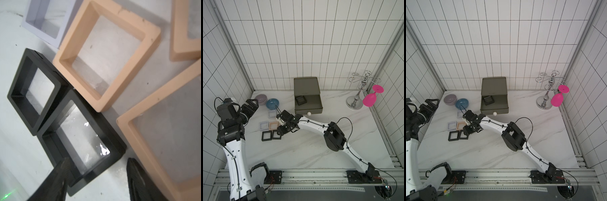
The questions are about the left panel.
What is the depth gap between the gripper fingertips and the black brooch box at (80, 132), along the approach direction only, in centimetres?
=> 3.2 cm.
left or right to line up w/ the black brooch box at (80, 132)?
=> Left.
